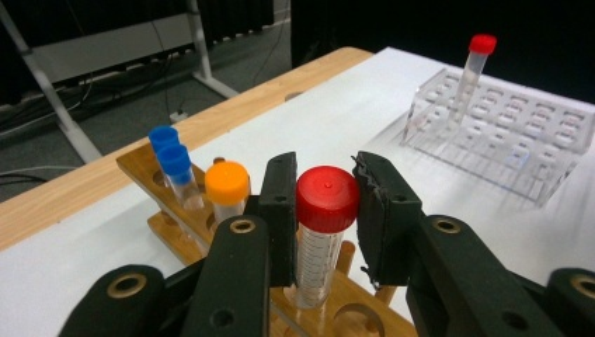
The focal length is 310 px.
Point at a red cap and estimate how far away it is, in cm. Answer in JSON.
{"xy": [327, 202], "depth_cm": 8.5}
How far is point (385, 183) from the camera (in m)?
0.08
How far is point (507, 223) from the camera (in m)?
0.28
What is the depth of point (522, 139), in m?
0.28
